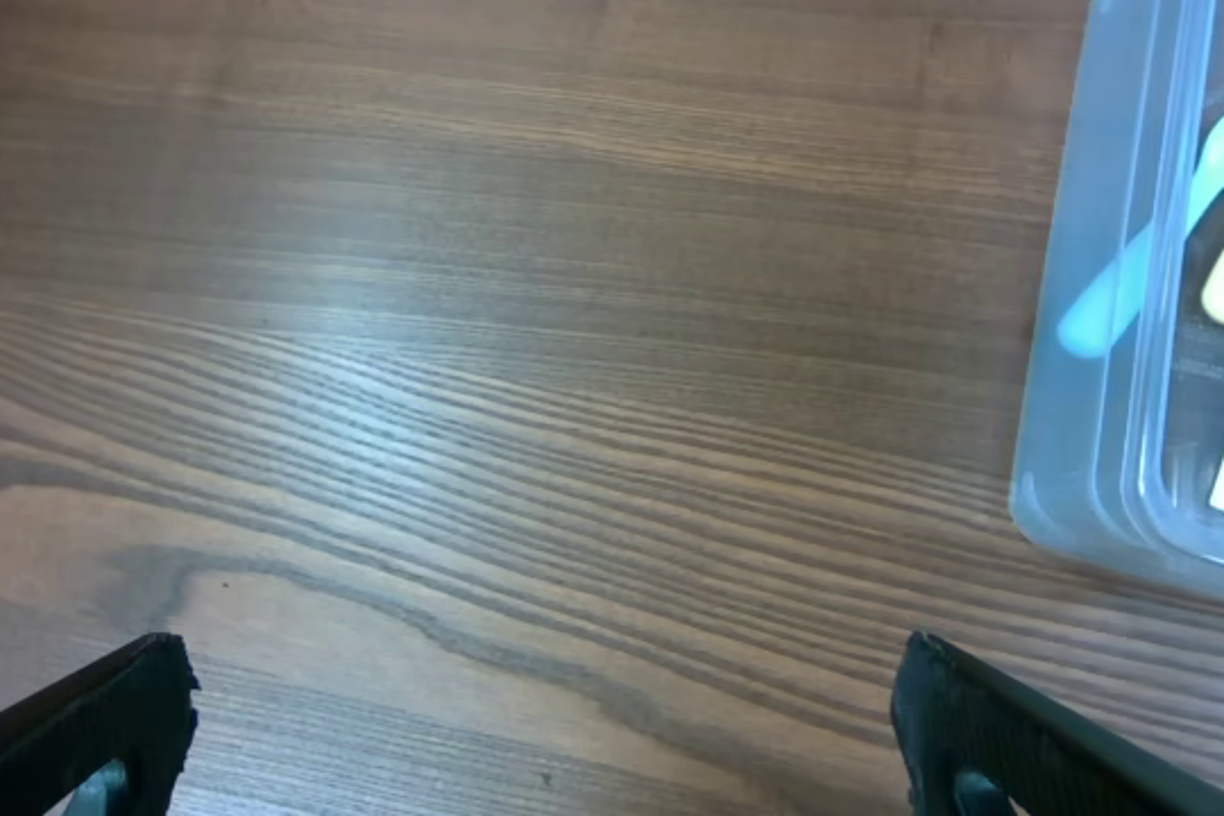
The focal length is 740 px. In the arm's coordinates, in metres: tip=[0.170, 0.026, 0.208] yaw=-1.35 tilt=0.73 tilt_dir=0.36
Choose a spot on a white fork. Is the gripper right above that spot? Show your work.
White fork: at (1086, 332)
Where the gripper would land: (610, 629)
Error right in the image ≈ 0.206 m
Error up in the image ≈ 0.124 m
Image right, in the arm's axes = (cos(yaw), sin(yaw)) = (cos(-1.35), sin(-1.35)) = (0.219, -0.976)
Image up, in the arm's axes = (-sin(yaw), cos(yaw)) = (0.976, 0.219)
Move = error right × image right + error up × image up = 0.206 × (0.219, -0.976) + 0.124 × (0.976, 0.219) = (0.166, -0.174) m
Target = tip + move = (0.170, 0.026) + (0.166, -0.174) = (0.336, -0.148) m
Length of the move = √(0.166² + (-0.174)²) = 0.240 m
Lined up (within 0.02 m)? 0.240 ≥ 0.02, so no
